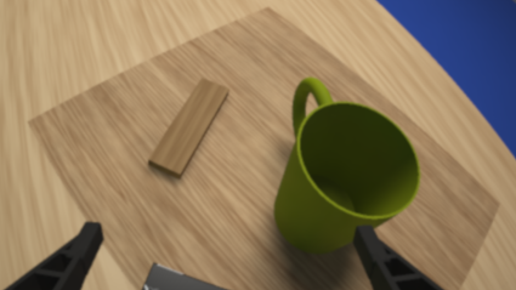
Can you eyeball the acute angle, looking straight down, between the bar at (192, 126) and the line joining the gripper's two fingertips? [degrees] 68
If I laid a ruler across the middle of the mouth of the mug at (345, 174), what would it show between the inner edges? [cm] 7.0
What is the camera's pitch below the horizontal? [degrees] 54
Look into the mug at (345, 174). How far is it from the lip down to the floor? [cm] 7.2
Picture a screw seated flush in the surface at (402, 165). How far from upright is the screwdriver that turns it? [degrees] 86
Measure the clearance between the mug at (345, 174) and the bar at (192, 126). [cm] 5.5
